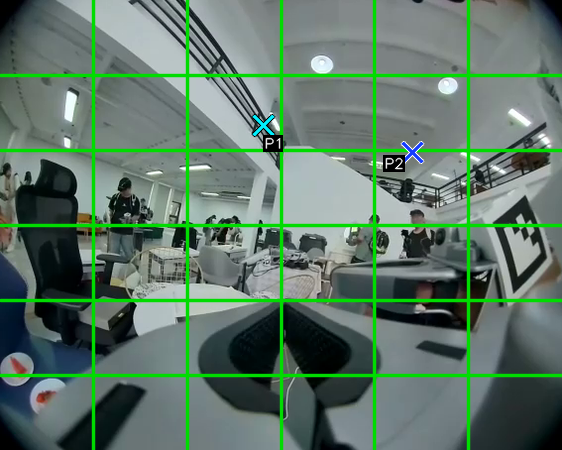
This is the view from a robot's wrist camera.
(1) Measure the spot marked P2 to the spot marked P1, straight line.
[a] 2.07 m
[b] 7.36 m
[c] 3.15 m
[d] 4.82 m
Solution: b
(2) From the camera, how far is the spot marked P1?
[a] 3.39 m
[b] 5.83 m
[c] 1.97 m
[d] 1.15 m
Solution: a
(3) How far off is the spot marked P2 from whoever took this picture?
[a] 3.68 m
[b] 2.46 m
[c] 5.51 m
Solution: c
